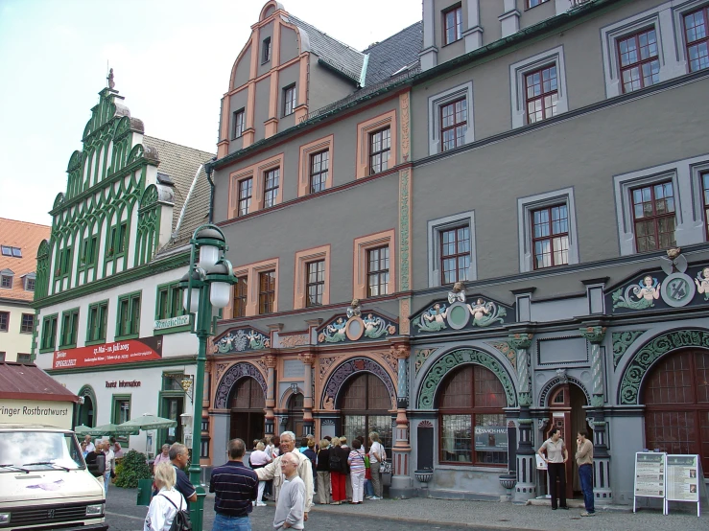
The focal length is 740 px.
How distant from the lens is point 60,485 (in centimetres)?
1132

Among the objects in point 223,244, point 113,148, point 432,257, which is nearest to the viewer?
point 223,244

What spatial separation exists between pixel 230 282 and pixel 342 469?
8.48m

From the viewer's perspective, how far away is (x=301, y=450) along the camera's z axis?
18609 mm

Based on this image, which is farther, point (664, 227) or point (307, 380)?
point (307, 380)

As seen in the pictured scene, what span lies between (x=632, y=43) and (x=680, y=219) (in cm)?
461

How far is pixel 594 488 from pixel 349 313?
8.84 metres

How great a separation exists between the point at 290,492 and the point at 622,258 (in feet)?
35.8

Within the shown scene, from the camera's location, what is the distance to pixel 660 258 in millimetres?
15766

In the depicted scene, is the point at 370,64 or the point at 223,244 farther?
the point at 370,64

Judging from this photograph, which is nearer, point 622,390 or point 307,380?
point 622,390

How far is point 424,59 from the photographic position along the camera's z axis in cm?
2184

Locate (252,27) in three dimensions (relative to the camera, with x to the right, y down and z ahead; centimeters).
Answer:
(-399, -935, 2902)

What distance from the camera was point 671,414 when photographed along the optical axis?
15508 millimetres

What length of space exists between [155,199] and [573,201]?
2037cm

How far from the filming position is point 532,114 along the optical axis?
754 inches

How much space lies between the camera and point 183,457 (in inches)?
372

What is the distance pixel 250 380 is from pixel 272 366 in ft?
5.90

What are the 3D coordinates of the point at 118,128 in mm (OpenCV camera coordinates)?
(-11699, -6777, 36656)

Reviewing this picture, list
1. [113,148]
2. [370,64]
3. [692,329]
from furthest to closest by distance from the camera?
[113,148]
[370,64]
[692,329]

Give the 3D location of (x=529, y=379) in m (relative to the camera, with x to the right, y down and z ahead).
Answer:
(4.14, 2.70, 17.53)

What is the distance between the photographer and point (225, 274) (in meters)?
11.6

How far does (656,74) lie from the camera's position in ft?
55.4
